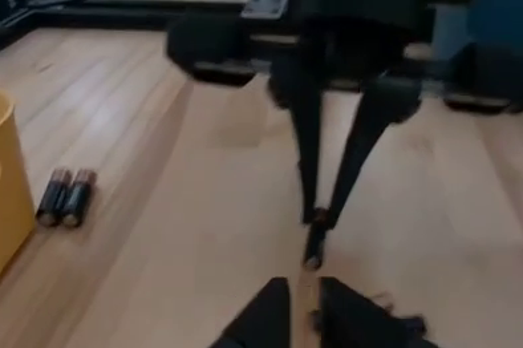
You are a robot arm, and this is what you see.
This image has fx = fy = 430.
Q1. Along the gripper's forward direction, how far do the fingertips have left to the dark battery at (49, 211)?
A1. 157mm

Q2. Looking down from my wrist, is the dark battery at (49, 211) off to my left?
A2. Yes

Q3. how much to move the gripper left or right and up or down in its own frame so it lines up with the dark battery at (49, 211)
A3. 142mm left and 30mm down

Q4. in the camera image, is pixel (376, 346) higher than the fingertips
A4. No

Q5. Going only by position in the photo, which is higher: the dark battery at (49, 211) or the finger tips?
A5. The dark battery at (49, 211)

